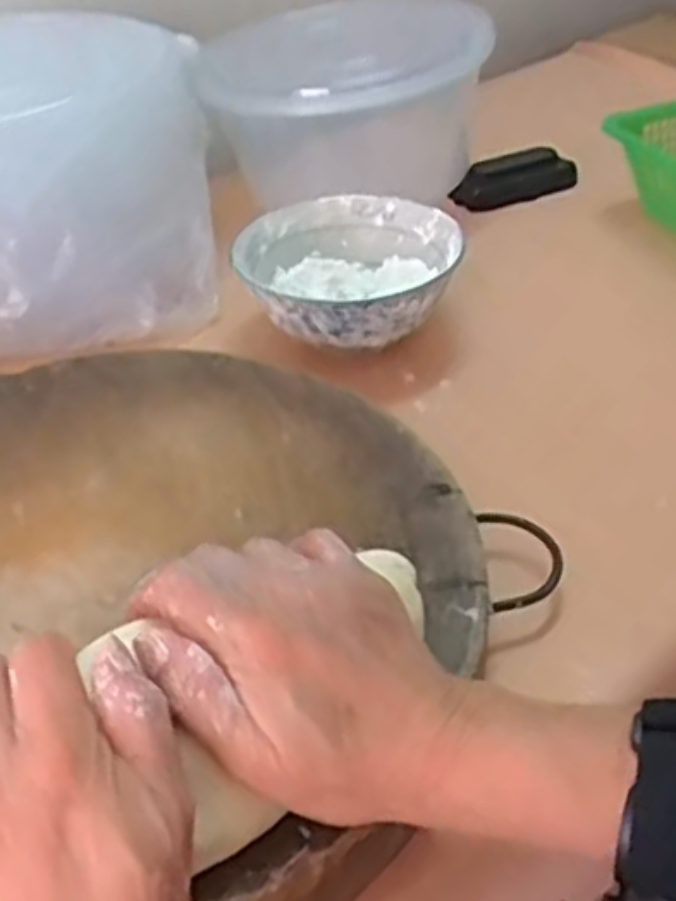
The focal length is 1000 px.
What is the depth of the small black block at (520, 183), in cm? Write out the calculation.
Edge pixels: (449, 195), (575, 164)
Actual size ≈ 10.8 cm
Size in pixels = √((575 − 449)² + (195 − 164)²) = 130 px
Distance from the camera = focal length × actual size / size in pixels = 1000 × 10.8 / 130 = 83.1 cm
